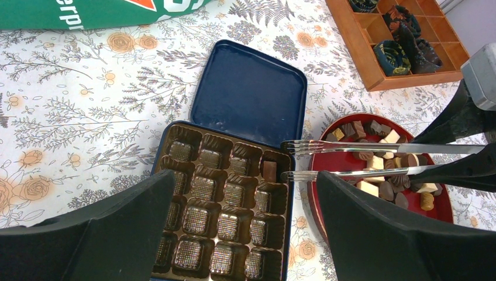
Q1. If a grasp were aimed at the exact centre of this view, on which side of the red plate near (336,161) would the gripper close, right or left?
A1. left

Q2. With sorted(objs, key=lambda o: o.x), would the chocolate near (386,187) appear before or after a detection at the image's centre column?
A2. after

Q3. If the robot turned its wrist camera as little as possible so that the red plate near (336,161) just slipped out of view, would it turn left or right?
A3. left

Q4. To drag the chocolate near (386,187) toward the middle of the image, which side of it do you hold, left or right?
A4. left

